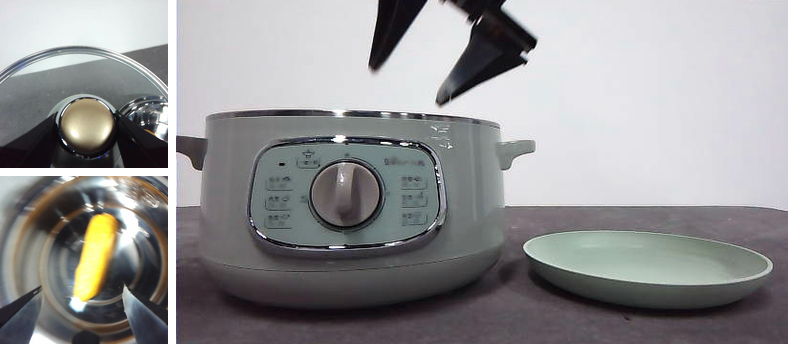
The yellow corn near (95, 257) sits 8.0 cm from the gripper's fingertips.
